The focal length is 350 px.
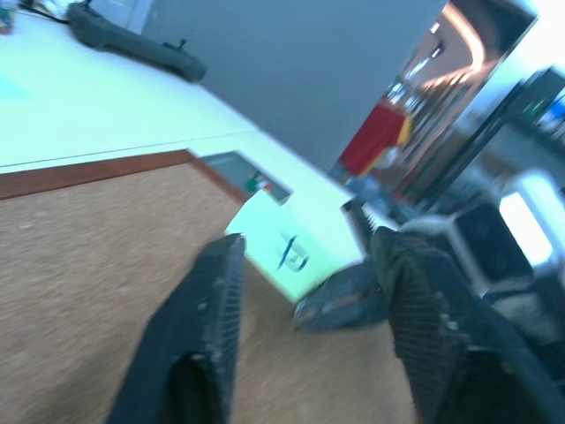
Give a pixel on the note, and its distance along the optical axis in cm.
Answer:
[282, 252], 19.8 cm

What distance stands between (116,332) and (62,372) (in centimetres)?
2.7

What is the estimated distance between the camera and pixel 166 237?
0.23 m

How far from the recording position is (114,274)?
0.18m

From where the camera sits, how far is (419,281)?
74 millimetres

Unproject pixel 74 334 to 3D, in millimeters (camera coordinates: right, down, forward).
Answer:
(-87, 50, 143)

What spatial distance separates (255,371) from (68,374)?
85 mm

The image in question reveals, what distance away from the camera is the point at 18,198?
0.608 ft

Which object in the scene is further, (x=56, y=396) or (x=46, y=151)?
(x=46, y=151)

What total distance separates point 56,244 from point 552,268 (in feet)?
0.77

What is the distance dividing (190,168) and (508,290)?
0.871 feet

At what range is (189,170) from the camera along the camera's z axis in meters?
0.32

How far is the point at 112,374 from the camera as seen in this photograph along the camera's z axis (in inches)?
5.47

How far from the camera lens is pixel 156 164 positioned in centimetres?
29.4

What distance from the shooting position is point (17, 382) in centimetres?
11.9

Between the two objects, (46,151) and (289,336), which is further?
(46,151)

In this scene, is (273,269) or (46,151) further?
(46,151)

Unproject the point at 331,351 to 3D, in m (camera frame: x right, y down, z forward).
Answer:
(0.032, 0.088, 0.223)
